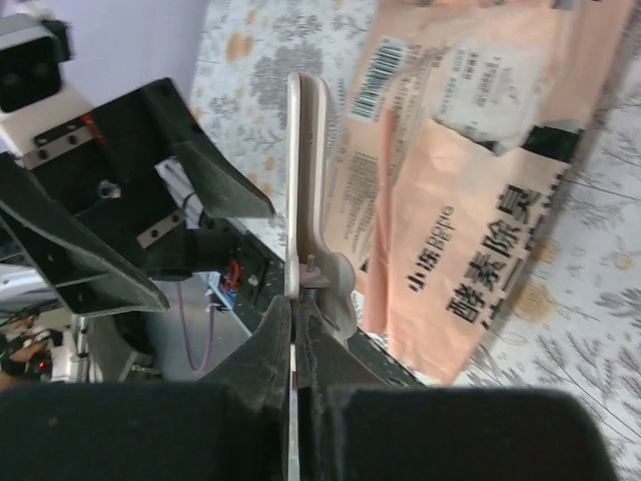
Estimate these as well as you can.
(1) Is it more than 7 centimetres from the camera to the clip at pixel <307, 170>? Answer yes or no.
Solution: Yes.
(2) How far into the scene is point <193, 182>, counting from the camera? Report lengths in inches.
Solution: 11.8 inches.
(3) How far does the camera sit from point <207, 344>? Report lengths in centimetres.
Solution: 69.7 centimetres.
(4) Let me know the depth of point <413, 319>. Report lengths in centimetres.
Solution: 32.8 centimetres.
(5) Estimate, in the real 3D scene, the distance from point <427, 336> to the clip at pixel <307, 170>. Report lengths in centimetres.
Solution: 22.3 centimetres.
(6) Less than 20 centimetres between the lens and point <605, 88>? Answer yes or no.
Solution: No.
